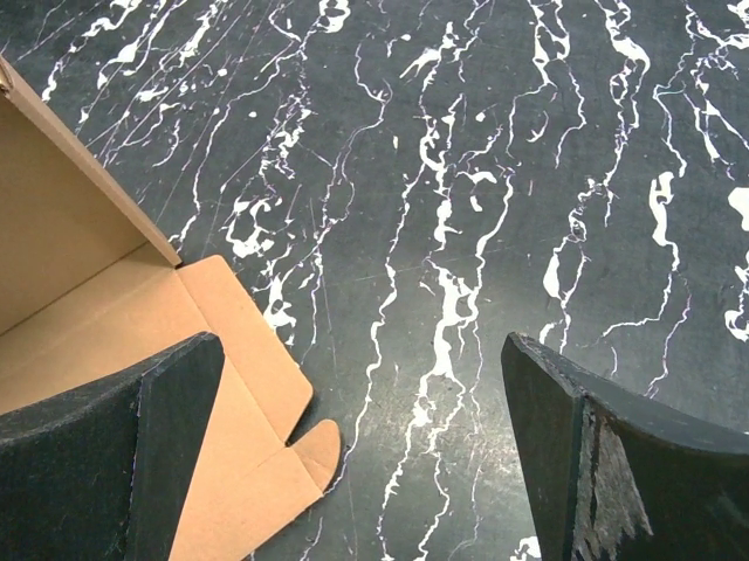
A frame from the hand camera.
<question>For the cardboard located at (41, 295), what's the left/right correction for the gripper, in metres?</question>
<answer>Left: 0.189 m</answer>
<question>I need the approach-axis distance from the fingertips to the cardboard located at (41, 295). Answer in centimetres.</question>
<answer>About 10.2 cm</answer>
